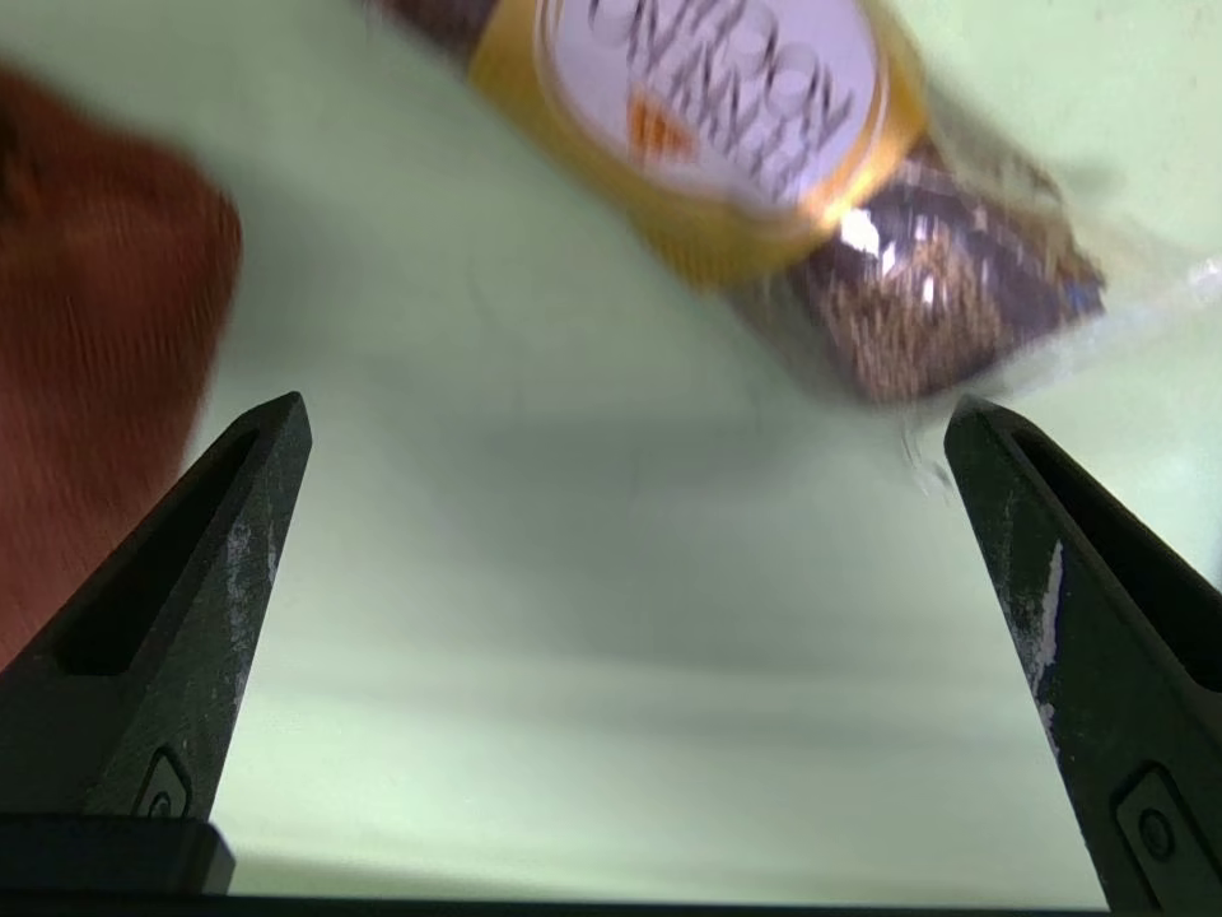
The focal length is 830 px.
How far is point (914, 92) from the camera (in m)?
0.087
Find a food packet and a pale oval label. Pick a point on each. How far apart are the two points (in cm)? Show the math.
Food packet: at (830, 201), depth ≈ 8.8 cm
Pale oval label: at (717, 87), depth ≈ 8.4 cm
Gap in the image plane ≈ 1.7 cm
Depth gap = 8.8 - 8.4 = 0.4 cm
Total distance = √(gap in the image plane² + depth gap²) = √(1.7² + 0.4²) = 1.7 cm
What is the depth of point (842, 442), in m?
0.139
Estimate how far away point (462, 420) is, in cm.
14.8
